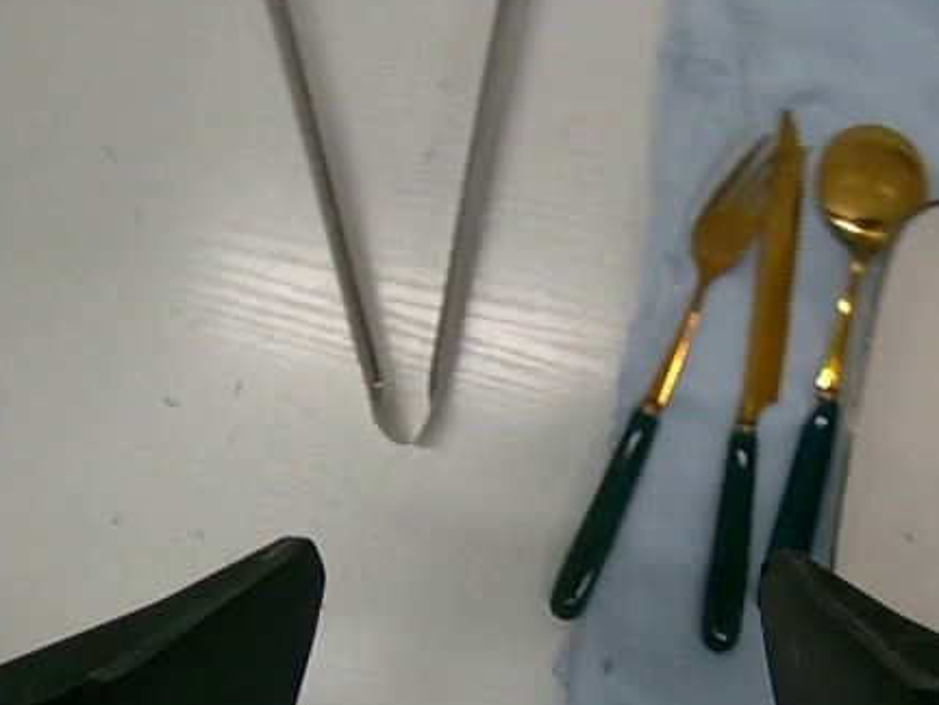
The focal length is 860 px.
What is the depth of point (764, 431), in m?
0.310
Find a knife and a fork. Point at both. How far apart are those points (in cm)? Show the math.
Knife: pixel (727, 584), depth ≈ 31.0 cm
Fork: pixel (731, 218), depth ≈ 30.2 cm
Gap in the image plane ≈ 13.0 cm
Depth gap = 31.0 - 30.2 = 0.8 cm
Straight-line distance = sqrt(gap in the image plane^2 + depth gap^2) = sqrt(13.0^2 + 0.8^2) = 13.0 cm
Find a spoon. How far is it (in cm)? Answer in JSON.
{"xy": [870, 186], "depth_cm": 30.4}
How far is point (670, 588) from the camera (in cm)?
31.4
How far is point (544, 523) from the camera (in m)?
0.317
